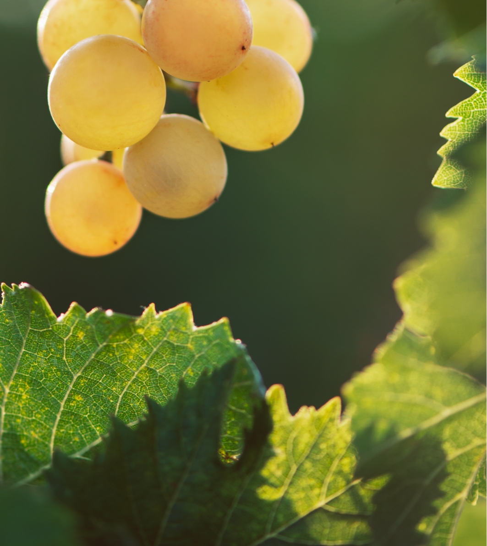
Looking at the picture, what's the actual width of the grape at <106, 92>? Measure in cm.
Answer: approximately 1.7 centimeters
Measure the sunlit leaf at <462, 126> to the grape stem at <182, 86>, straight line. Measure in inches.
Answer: approximately 2.0 inches
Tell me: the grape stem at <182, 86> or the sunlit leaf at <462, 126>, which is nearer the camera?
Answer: the sunlit leaf
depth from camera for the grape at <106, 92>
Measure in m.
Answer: approximately 0.116 meters
